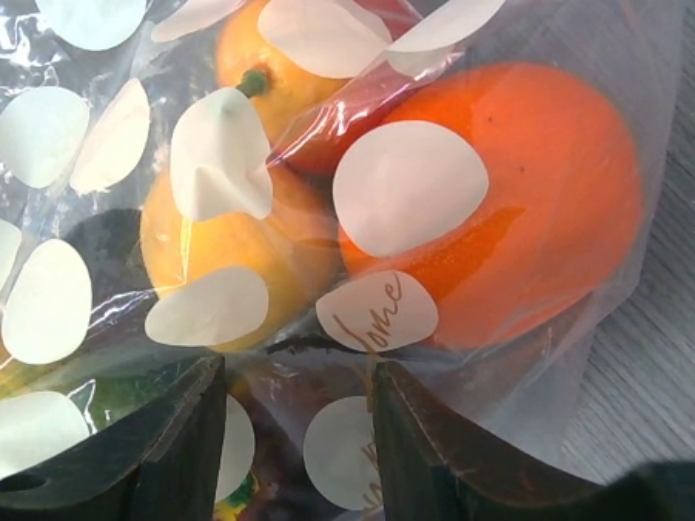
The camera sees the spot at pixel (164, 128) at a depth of 5.1in.
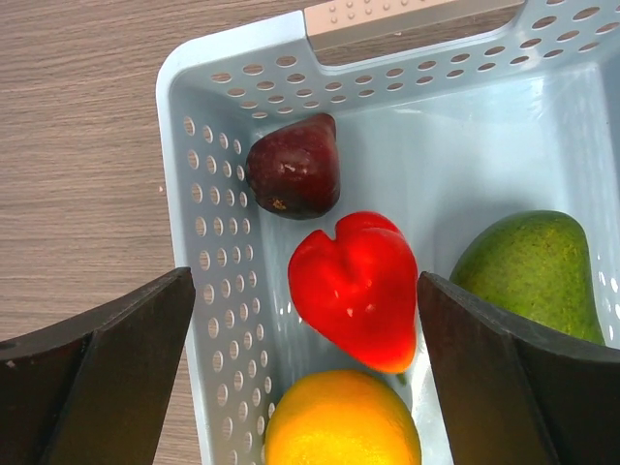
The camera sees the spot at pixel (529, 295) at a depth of 6.0in.
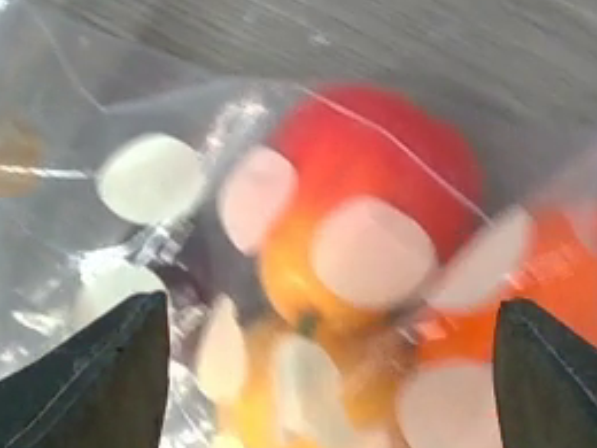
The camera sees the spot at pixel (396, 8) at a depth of 11.6in.
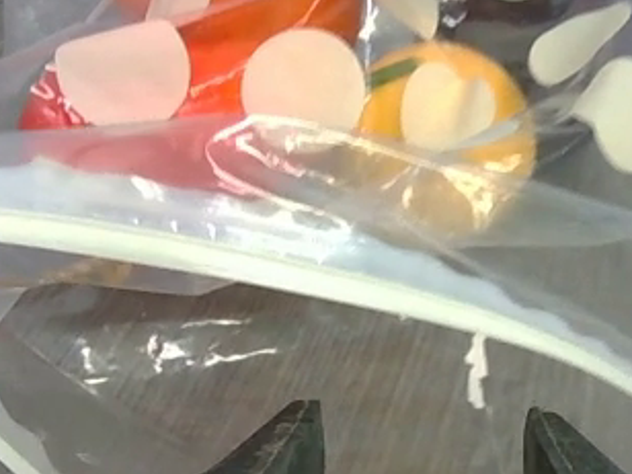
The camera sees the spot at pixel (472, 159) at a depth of 8.0in.
